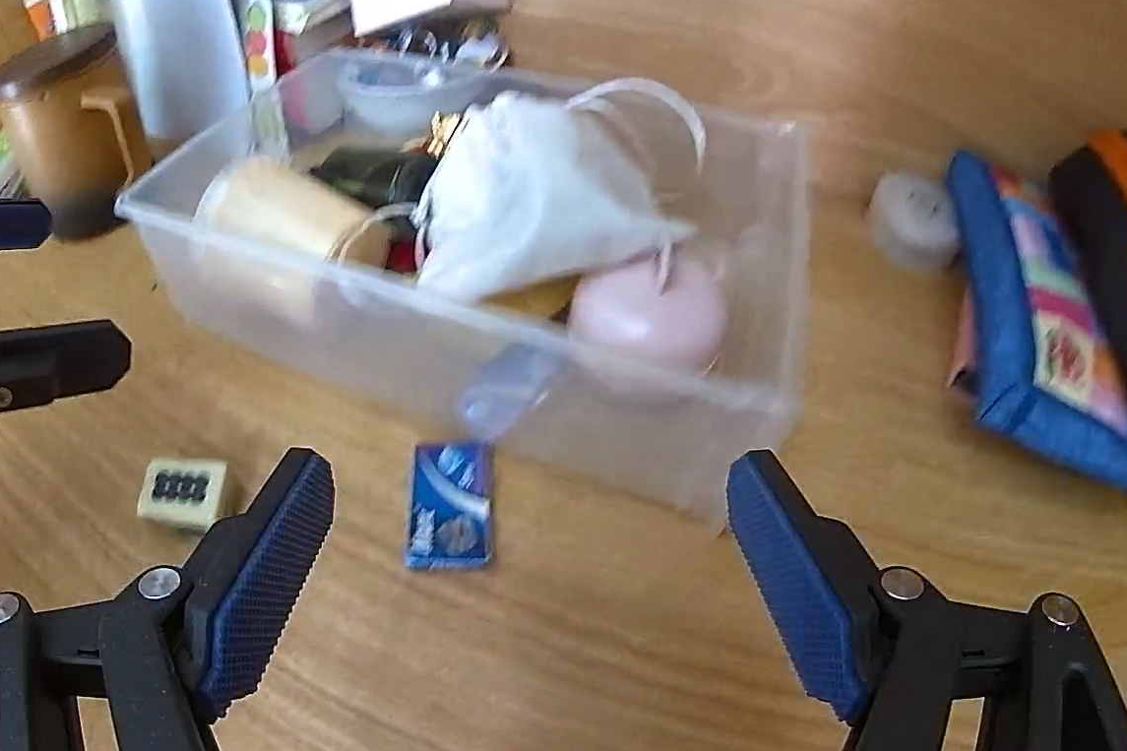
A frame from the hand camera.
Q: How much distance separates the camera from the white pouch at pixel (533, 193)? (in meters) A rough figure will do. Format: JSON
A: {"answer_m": 0.22}
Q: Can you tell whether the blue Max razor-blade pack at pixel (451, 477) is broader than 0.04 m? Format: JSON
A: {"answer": false}
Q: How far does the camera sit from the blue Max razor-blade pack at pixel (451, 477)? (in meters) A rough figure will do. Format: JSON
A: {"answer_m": 0.21}
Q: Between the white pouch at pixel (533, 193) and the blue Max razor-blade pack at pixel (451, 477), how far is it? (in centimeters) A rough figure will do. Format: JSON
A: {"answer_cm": 11}
